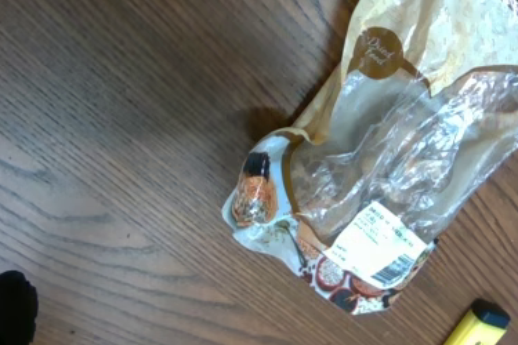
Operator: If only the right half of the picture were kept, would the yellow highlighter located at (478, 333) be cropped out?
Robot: no
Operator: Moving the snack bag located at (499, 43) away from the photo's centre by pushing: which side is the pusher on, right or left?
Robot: left
